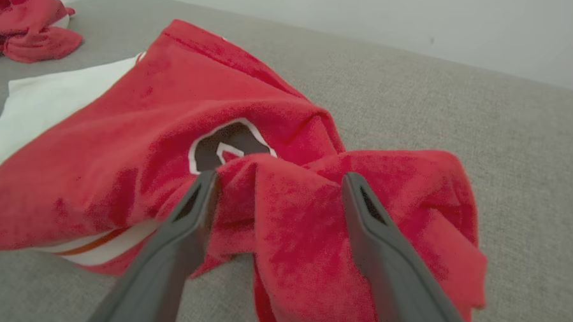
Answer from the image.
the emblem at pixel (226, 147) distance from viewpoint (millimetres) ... 132
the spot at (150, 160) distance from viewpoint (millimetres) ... 115
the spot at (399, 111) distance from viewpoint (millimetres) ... 238
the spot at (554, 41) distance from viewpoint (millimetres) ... 454
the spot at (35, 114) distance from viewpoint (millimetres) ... 235
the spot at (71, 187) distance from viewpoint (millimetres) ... 123
